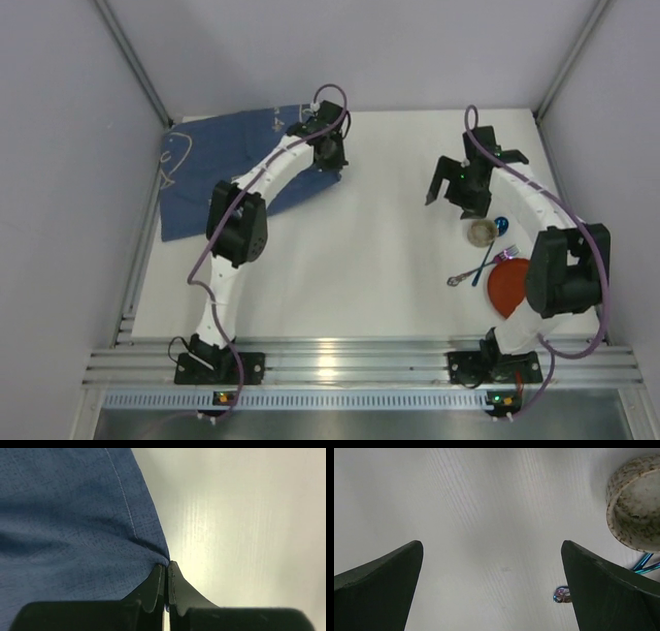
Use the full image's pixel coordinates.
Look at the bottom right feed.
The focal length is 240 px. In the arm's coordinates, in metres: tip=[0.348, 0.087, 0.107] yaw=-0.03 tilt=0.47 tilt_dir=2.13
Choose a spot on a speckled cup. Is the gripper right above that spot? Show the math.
Speckled cup: at (649, 504)
Going straight down, the gripper lands at: (517, 490)
Offset right in the image ≈ 0.114 m
Offset up in the image ≈ 0.003 m
Image right, in the arm's axes = (cos(yaw), sin(yaw)) = (cos(-0.03), sin(-0.03)) = (1.000, -0.030)
Image up, in the arm's axes = (-sin(yaw), cos(yaw)) = (0.030, 1.000)
Move = offset right × image right + offset up × image up = 0.114 × (1.000, -0.030) + 0.003 × (0.030, 1.000) = (0.114, 0.000) m
New position = tip + move = (0.348, 0.087) + (0.114, 0.000) = (0.462, 0.087) m
Distance to move = √(0.114² + 0.000²) = 0.114 m
Lined up (within 0.02 m)? 0.114 ≥ 0.02, so no
